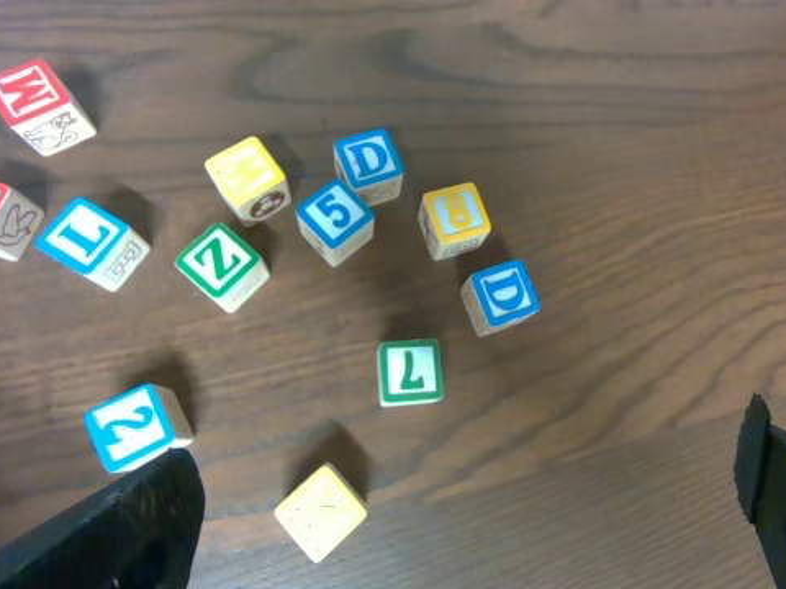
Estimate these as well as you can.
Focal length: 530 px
The width of the yellow cube turned cornerwise at pixel (320,514) is 32 mm.
The distance between the lens and the yellow cube turned cornerwise at pixel (320,514) is 239 mm.
